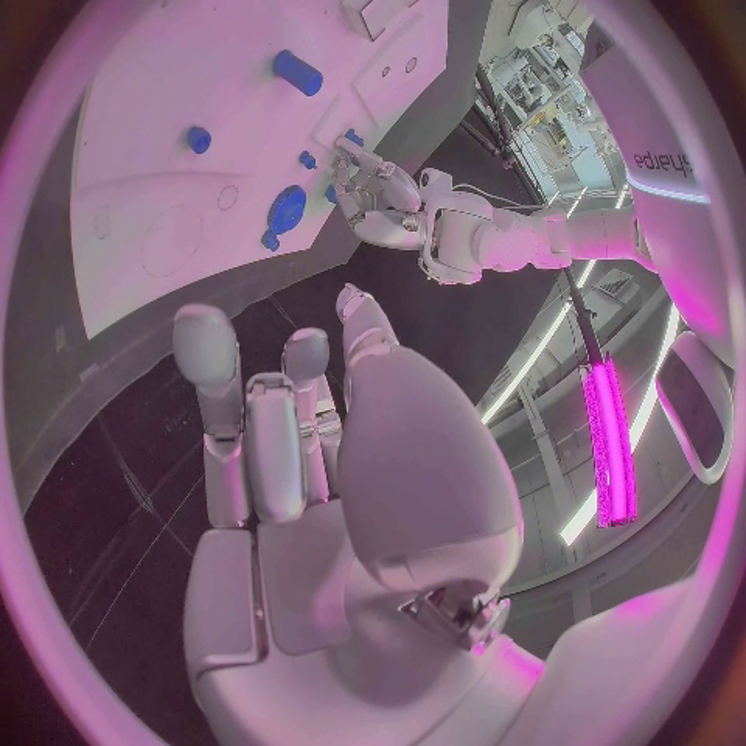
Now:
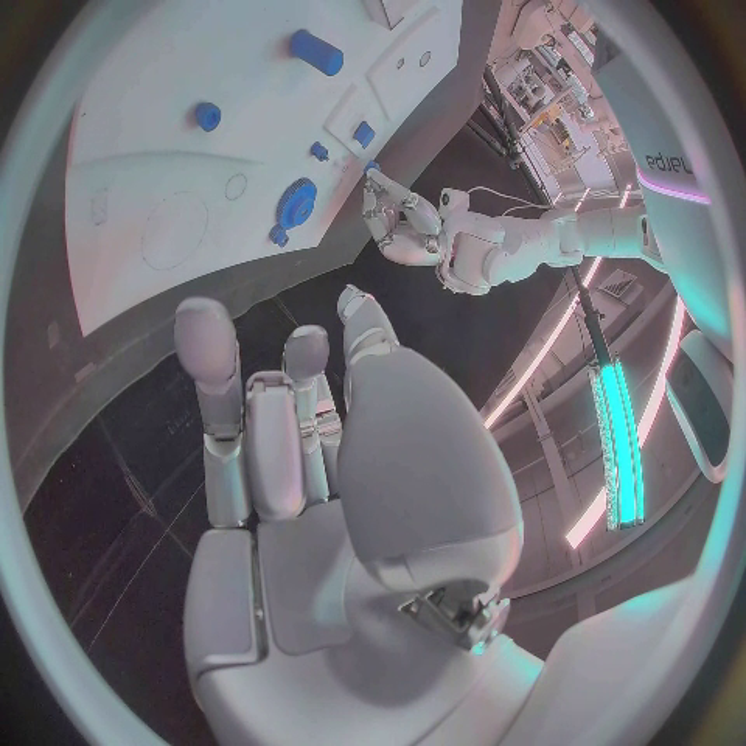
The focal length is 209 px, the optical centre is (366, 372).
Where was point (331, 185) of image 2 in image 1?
[321, 191]
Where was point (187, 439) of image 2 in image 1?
[184, 436]
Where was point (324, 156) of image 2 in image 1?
[312, 164]
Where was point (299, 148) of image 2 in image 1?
[287, 158]
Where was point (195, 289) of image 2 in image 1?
[192, 294]
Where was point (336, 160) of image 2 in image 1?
[324, 167]
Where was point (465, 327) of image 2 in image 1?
[459, 325]
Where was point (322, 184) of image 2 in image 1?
[311, 190]
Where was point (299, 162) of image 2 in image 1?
[288, 171]
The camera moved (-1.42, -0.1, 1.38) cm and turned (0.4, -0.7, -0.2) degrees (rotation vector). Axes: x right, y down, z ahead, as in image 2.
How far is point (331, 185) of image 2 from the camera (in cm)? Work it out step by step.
Same point in image 1: (321, 191)
Lens distortion: too large to triangulate
Depth by eye ≈ 27.1 cm
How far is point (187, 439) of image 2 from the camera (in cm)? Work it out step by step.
Same point in image 1: (184, 436)
Lens distortion: too large to triangulate
Depth by eye ≈ 50.6 cm
